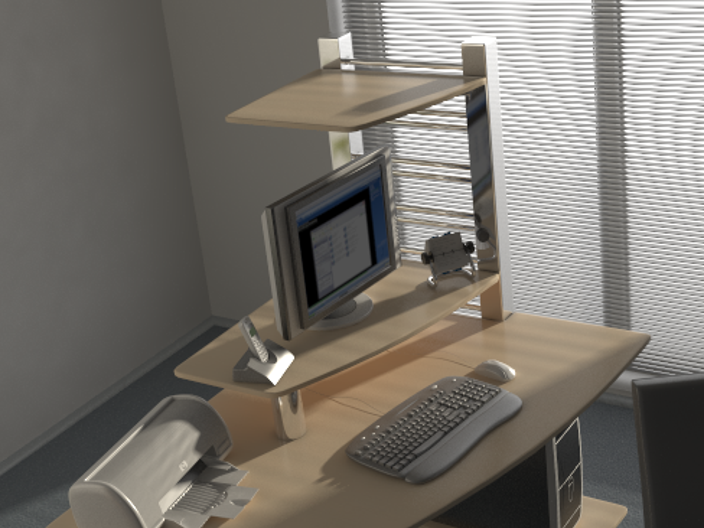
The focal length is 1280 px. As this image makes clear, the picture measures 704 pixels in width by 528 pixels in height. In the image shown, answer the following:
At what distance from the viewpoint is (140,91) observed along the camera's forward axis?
5.08 m

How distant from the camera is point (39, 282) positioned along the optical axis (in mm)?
4744

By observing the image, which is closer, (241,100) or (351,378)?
(351,378)

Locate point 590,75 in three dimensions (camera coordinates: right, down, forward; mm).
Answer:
(801, -634, 4334)

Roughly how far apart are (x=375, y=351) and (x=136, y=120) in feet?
6.96

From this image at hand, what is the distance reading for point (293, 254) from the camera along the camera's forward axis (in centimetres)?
329

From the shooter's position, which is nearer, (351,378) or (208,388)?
(351,378)

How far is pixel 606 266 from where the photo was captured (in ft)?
15.1

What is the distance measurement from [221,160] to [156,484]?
2507 mm

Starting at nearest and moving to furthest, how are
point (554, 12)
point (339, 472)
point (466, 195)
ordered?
point (339, 472) < point (554, 12) < point (466, 195)

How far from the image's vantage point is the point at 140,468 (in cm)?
296

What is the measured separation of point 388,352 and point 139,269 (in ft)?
6.04

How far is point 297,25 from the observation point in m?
4.81

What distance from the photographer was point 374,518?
2939mm

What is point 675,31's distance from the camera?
13.5 ft

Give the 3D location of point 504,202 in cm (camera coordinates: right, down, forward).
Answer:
(43, -18, 368)

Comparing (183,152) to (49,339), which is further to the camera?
(183,152)

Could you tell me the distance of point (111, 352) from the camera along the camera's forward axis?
16.9 feet

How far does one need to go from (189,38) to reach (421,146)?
3.50 feet

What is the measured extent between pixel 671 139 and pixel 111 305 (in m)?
2.26

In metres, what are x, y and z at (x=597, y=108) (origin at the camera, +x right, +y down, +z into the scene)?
(0.83, -0.53, 4.37)

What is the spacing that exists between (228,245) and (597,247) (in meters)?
1.64

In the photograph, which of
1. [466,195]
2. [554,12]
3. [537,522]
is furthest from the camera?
[466,195]
